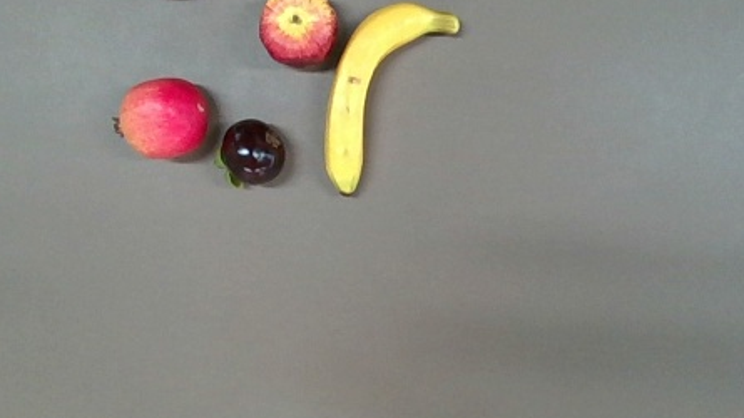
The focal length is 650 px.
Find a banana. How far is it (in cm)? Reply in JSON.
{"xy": [392, 27], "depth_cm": 58.0}
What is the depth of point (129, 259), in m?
0.659
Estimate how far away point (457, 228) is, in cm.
63.7
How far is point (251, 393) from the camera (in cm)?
67.3
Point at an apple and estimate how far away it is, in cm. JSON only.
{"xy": [300, 20], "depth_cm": 55.7}
